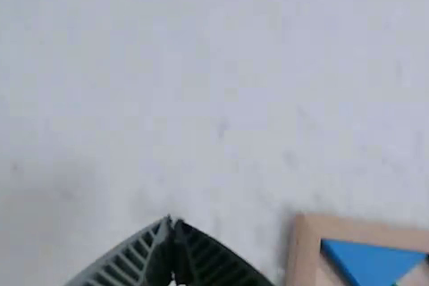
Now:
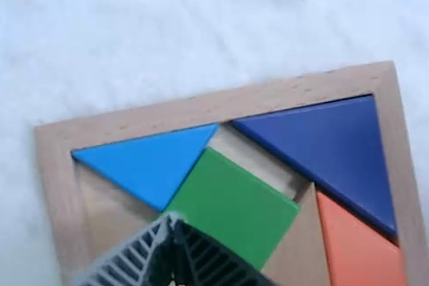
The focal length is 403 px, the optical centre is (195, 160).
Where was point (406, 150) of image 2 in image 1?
out of view
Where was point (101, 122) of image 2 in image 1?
[345, 225]
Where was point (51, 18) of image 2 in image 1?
[323, 141]
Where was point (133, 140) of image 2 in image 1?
[366, 245]
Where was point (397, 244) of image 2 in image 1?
out of view
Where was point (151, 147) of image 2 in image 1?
[378, 254]
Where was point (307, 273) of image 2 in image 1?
out of view
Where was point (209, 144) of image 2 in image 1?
[411, 263]
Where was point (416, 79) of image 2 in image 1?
out of view
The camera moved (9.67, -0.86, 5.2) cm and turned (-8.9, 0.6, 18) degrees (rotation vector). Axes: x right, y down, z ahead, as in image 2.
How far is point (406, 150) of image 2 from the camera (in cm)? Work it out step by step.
In image 1: out of view, so can't triangulate
Depth ≈ 13.6 cm
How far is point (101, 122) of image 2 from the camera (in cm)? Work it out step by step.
In image 1: (345, 225)
Lens distortion: small
Corrected for the turn = (345, 225) rotated by (8.9, -0.6, -18) degrees = (343, 114)
Parallax in x = 343 - 101 = 242 px
Pixels from centre = 343 - 195 = 148 px
Depth = (focal length · move right - pixels from centre · move ahead) / parallax = (403 · 9.67 - 148 · 5.2) / 242 = (3897.01 - 769.6) / 242 = 3127.41 / 242 = 12.9 cm
